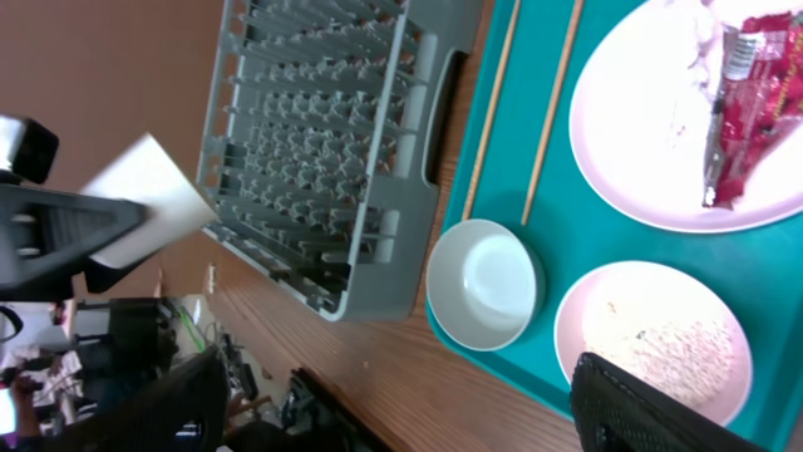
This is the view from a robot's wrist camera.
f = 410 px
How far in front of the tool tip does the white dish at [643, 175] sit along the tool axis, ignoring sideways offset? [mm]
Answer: Approx. 241 millimeters
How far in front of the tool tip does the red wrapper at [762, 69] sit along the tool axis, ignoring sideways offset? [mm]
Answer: Approx. 213 millimeters
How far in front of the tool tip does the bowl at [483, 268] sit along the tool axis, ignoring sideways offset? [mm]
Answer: Approx. 294 millimeters
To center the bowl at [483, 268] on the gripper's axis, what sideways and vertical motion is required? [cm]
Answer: Right by 8.7 centimeters / down by 14.5 centimeters
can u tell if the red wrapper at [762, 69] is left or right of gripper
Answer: Right
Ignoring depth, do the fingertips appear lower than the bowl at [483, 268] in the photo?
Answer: Yes
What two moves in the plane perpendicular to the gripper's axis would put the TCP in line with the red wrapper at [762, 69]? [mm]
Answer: Right by 237 millimeters / up by 53 millimeters
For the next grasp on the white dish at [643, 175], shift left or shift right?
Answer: Right
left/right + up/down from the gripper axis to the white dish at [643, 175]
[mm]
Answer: Right by 195 millimeters / down by 28 millimeters
